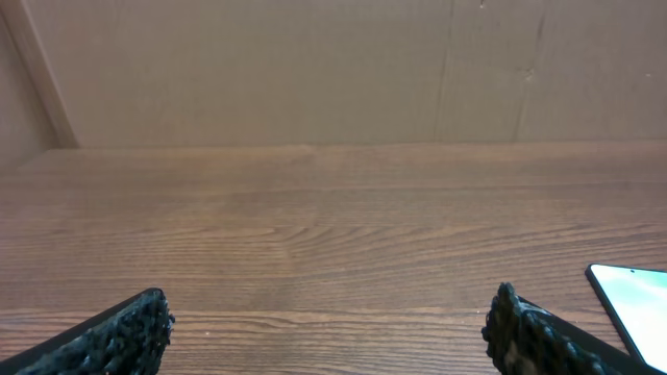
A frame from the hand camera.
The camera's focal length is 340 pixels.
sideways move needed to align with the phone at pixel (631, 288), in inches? Right by 10.4 in.
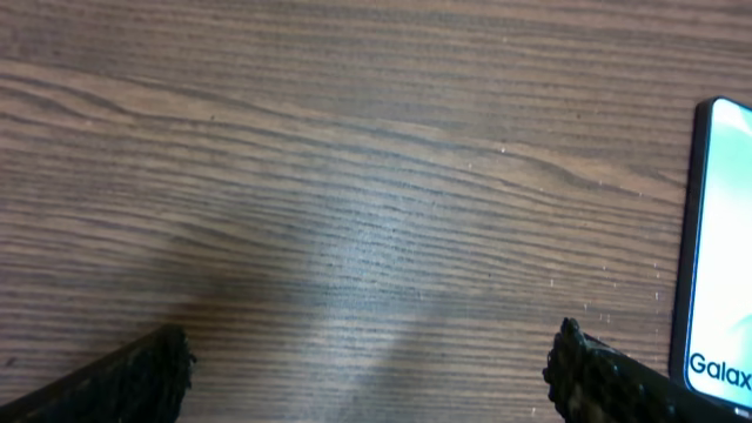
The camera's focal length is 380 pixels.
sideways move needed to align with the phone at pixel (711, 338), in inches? Right by 6.3 in.
